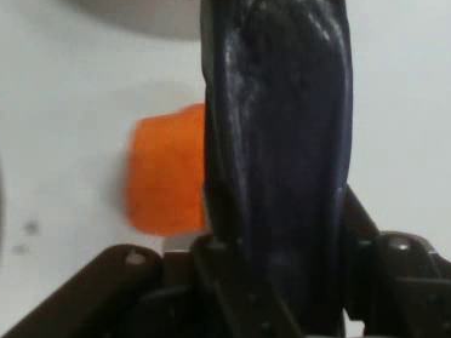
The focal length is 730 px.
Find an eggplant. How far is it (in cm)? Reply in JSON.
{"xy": [274, 27], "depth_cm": 15.5}
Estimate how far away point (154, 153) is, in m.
0.323
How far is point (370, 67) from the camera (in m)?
0.373
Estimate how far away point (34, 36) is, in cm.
38.2
